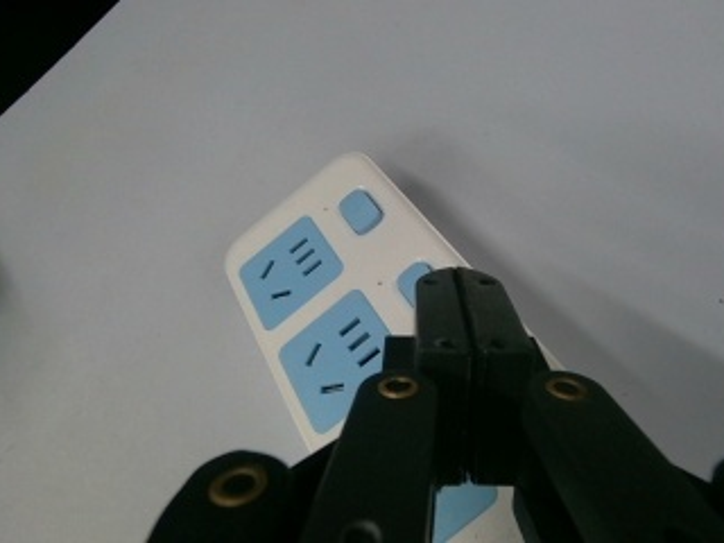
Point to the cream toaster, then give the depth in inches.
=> Not in view
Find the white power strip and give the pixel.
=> x=315, y=299
